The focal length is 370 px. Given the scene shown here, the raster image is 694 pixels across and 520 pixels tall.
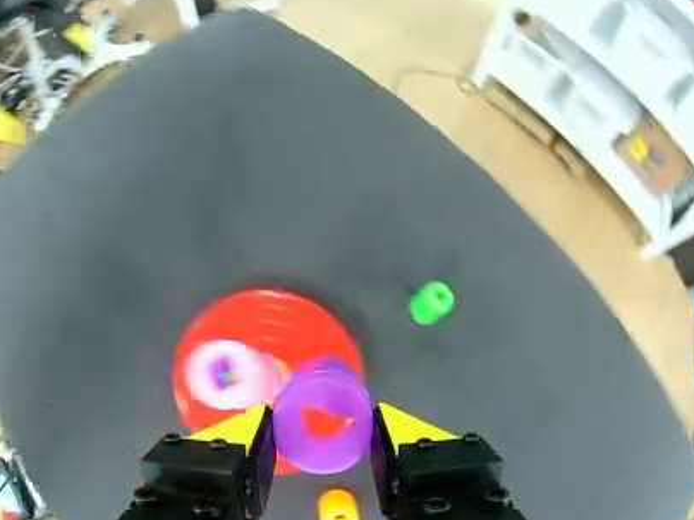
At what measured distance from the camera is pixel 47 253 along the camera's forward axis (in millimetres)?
342

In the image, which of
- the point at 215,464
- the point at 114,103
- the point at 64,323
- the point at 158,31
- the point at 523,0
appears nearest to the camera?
the point at 215,464

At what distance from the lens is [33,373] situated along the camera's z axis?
0.291m

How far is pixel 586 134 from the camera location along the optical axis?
3.778 ft

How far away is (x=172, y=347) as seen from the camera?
1.053 feet

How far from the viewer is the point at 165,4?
1.671m

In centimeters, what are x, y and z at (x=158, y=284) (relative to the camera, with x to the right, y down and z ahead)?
(-19.5, 2.3, 34.2)

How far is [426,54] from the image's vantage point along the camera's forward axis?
1.523m

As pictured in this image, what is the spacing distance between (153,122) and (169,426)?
37.7 centimetres

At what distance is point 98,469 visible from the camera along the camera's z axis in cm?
26.7

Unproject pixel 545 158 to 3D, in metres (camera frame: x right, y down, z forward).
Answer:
(0.838, -0.437, 1.333)

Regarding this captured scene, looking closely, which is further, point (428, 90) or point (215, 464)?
point (428, 90)

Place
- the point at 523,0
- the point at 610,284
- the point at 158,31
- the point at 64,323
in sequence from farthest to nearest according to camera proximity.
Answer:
1. the point at 158,31
2. the point at 610,284
3. the point at 523,0
4. the point at 64,323

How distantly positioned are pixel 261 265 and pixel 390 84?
1343 millimetres

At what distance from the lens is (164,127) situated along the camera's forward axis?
16.13 inches

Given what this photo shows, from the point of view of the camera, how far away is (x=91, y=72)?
1453 millimetres

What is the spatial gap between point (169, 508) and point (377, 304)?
0.301m

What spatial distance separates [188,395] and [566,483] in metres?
0.411

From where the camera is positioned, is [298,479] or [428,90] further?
[428,90]

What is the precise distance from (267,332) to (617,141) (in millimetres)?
1595

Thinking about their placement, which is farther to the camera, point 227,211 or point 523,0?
point 523,0

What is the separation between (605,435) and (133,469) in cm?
52.8

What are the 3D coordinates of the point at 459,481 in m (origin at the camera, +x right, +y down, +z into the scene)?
(0.027, 0.052, 0.071)
